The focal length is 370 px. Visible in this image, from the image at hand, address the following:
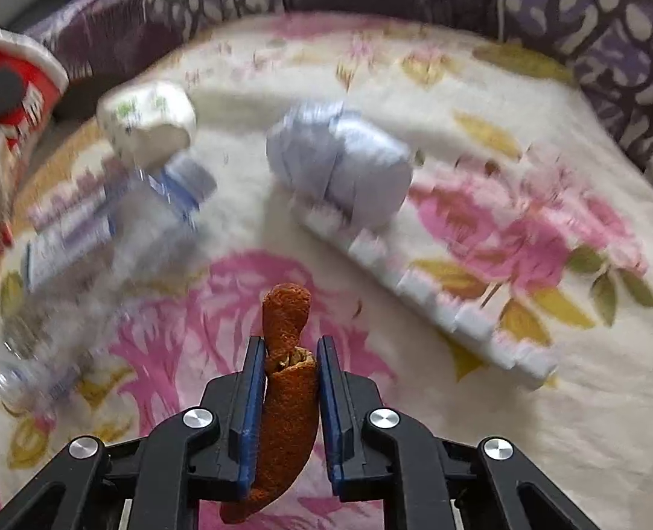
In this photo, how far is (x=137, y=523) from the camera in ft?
0.143

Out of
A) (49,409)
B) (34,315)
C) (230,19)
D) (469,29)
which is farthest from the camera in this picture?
(230,19)

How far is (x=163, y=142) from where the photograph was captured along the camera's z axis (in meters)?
0.248

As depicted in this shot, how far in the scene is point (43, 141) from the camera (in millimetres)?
990

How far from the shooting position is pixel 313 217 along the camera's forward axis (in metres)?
0.176

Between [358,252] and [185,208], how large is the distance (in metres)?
0.103

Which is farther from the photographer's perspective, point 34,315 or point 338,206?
point 34,315

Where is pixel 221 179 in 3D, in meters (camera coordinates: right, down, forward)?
(-0.070, -0.057, 0.238)

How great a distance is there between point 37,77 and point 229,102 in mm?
187

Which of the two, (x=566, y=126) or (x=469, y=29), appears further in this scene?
(x=469, y=29)

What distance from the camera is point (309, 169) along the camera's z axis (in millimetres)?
184

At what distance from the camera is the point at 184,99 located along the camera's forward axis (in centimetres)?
27.5

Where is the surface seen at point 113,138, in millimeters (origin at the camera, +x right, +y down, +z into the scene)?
(-166, -100, 246)

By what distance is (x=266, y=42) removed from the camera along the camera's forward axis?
0.330 m

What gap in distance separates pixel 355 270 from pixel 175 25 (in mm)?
553

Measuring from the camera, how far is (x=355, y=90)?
246mm

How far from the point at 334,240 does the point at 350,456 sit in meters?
0.113

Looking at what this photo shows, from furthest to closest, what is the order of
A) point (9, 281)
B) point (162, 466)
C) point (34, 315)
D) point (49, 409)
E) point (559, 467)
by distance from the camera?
1. point (9, 281)
2. point (34, 315)
3. point (49, 409)
4. point (559, 467)
5. point (162, 466)

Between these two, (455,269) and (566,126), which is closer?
(455,269)

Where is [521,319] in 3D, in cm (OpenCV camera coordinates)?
(9.0, 2.5, 15.2)

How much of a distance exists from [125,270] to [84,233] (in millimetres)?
43

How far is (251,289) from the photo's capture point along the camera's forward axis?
0.189 metres

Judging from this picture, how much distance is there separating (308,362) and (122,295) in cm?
15.2
